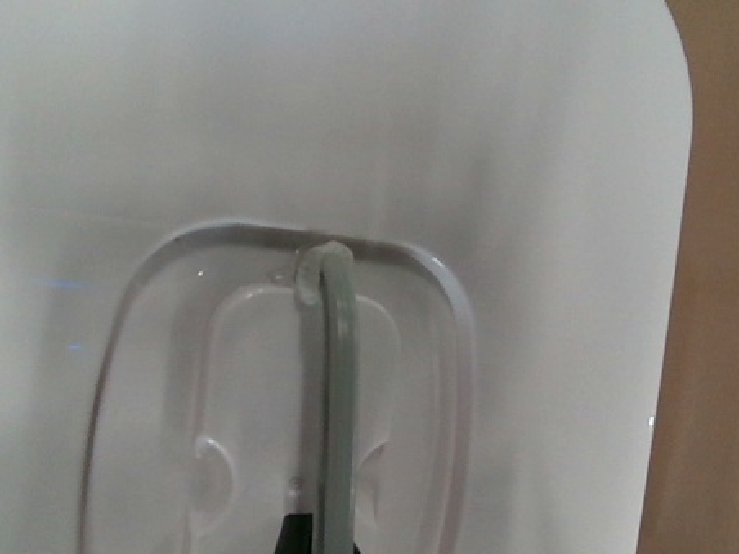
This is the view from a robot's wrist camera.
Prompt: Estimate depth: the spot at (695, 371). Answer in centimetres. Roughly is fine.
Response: Roughly 43 centimetres from the viewpoint.

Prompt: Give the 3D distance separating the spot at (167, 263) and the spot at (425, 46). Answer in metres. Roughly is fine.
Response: That's roughly 0.09 metres.

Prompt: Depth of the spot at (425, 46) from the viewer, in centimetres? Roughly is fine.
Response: The depth is 18 centimetres.

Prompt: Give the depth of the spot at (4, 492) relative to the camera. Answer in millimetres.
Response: 148 millimetres or so.

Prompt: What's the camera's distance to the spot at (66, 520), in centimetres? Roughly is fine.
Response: Somewhere near 15 centimetres.

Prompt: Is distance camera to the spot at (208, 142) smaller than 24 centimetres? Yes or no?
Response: Yes

